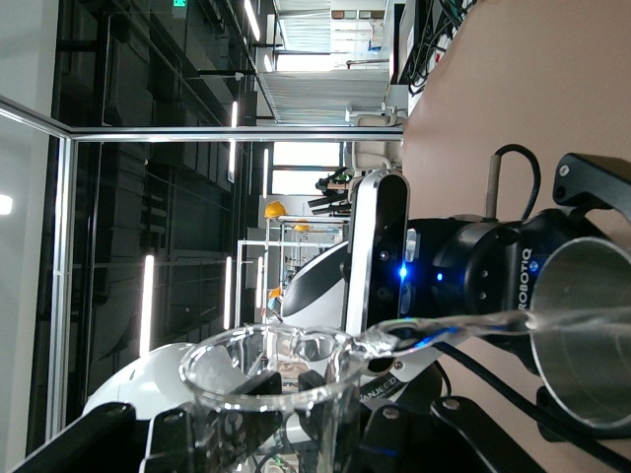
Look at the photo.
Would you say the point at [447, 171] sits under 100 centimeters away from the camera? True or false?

true

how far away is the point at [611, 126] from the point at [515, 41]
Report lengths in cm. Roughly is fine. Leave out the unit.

24

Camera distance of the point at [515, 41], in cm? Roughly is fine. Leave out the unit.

48

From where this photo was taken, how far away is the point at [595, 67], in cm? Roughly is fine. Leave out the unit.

33

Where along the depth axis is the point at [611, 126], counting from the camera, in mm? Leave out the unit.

309

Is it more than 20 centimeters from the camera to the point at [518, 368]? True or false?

true

